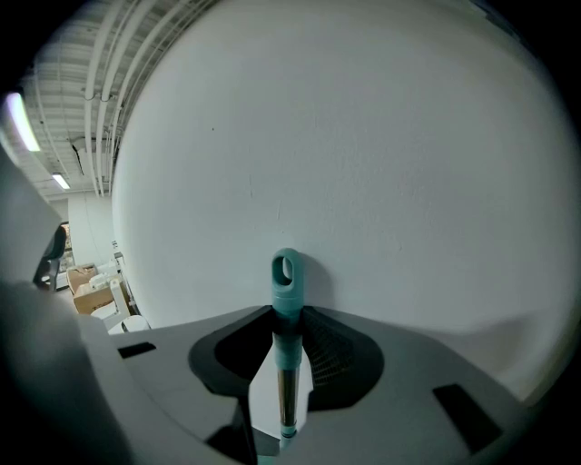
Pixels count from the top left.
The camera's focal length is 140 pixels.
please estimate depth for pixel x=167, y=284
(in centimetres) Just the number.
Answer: 15
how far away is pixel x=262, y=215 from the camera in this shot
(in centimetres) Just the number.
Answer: 11
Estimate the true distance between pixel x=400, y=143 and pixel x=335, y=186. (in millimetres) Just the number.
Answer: 56
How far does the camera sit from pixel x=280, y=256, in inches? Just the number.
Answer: 4
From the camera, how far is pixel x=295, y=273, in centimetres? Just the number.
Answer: 10
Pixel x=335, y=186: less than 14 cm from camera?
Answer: Yes.
